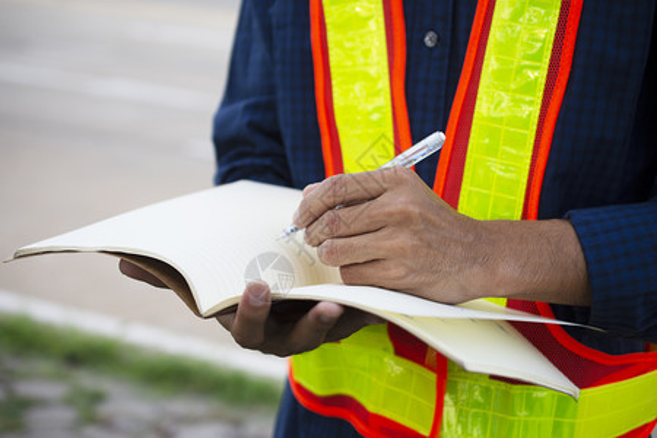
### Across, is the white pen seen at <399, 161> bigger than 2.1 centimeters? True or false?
False

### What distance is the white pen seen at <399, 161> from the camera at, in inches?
I'd say 28.7 inches.

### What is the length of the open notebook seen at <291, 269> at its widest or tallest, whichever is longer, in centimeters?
Probably 36.3 centimeters.

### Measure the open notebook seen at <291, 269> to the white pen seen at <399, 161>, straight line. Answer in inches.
They're about 4.0 inches apart.

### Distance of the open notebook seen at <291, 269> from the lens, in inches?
That's 29.3 inches.

